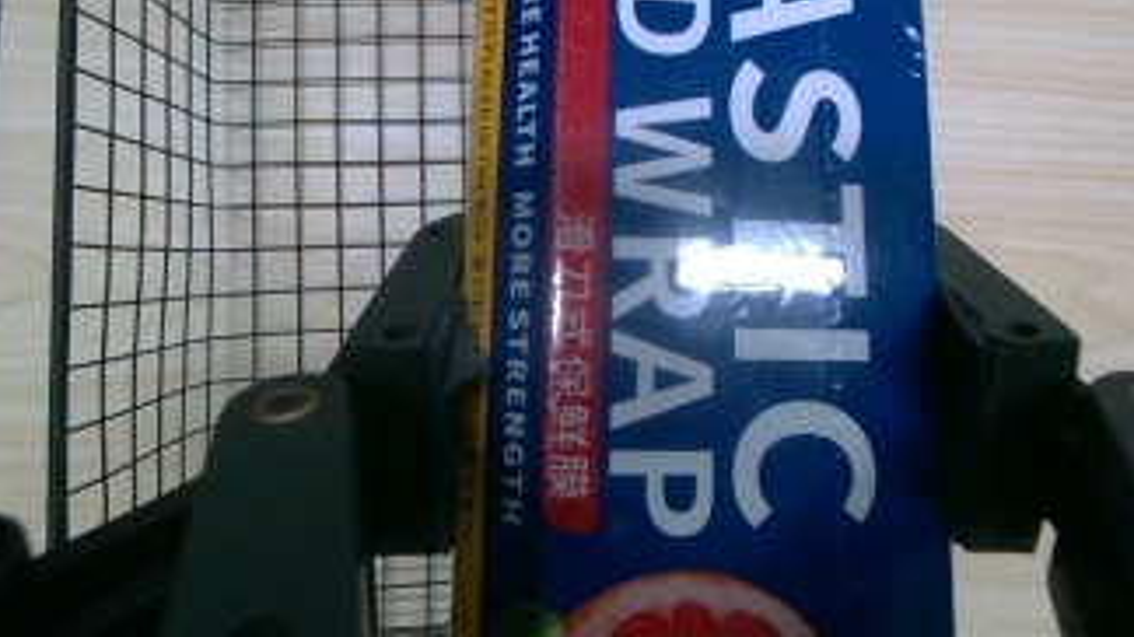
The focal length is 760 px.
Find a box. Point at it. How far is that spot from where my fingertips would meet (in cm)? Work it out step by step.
Where the fingertips would meet: pixel (663, 267), depth: about 11.4 cm
Box: pixel (705, 278), depth: about 7.8 cm
Forward = object depth - fingertip depth = 7.8 - 11.4 = -3.6 cm
Right of the fingertips: about 0.1 cm
Down from the fingertips: about -0.1 cm
Distance = sqrt(forward^2 + right^2 + down^2) = sqrt((-3.6)^2 + 0.1^2 + (-0.1)^2) = 3.6 cm
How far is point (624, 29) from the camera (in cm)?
8.1
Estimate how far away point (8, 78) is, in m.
0.231
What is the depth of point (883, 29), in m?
0.085
